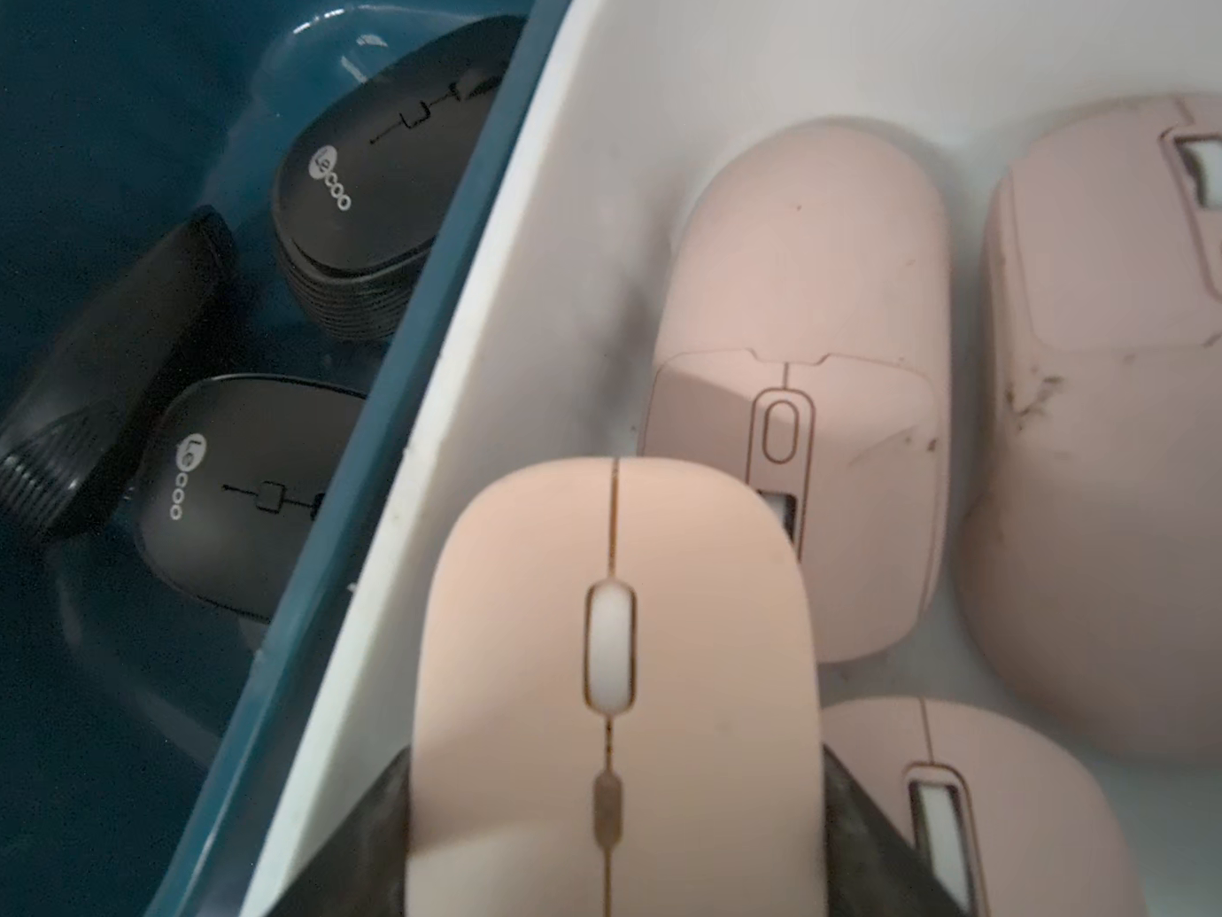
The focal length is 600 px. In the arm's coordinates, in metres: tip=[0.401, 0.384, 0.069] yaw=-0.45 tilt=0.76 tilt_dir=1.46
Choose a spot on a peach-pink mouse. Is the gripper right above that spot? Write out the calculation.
Peach-pink mouse: pixel (613, 651)
Going straight down, the gripper lands at: (618, 781)
Offset right in the image: about 0.007 m
Offset up in the image: about 0.021 m
Image right, in the arm's axes = (cos(yaw), sin(yaw)) = (cos(-0.45), sin(-0.45)) = (0.900, -0.435)
Image up, in the arm's axes = (-sin(yaw), cos(yaw)) = (0.435, 0.900)
Move = offset right * image right + offset up * image up = 0.007 * (0.900, -0.435) + 0.021 * (0.435, 0.900) = (0.015, 0.016) m
New position = tip + move = (0.401, 0.384) + (0.015, 0.016) = (0.416, 0.400) m
Distance to move = sqrt(0.015^2 + 0.016^2) = 0.022 m
Lined up (within 0.02 m)? 0.022 >= 0.02, so no
